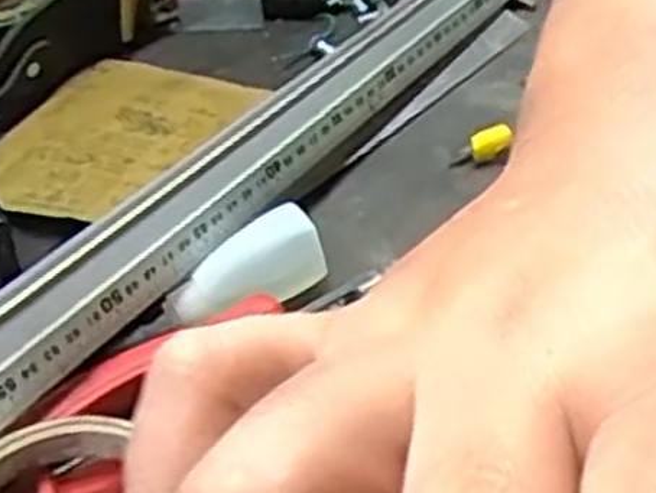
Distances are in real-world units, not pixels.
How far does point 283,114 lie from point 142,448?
0.979ft

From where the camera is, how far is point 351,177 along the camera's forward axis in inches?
18.91

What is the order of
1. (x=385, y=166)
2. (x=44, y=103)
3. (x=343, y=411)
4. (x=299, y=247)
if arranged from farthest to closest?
(x=44, y=103) → (x=385, y=166) → (x=299, y=247) → (x=343, y=411)

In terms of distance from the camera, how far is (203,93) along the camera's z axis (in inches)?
21.31

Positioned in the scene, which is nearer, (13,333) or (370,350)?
(370,350)

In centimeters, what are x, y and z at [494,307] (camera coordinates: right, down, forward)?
(2.4, 0.9, 15.0)

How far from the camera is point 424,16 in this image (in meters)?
0.530

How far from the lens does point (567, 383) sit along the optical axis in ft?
0.449

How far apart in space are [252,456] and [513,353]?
0.038 m

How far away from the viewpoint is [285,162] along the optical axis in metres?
0.440

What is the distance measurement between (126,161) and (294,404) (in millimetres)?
361

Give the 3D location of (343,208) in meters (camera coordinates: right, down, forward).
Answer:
(0.007, -0.017, 0.465)

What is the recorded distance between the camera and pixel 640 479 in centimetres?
12.7

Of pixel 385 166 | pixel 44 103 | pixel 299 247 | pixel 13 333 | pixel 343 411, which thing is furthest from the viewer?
pixel 44 103

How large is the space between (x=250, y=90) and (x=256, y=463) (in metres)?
0.429

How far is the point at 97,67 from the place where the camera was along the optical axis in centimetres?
56.3

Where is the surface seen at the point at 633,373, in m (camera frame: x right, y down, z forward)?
(0.040, 0.017, 0.135)

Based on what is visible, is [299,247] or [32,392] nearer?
[32,392]

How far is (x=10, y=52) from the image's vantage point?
514 millimetres

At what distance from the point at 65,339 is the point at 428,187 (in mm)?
191

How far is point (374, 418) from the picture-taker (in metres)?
0.144

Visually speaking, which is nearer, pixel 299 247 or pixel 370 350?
pixel 370 350
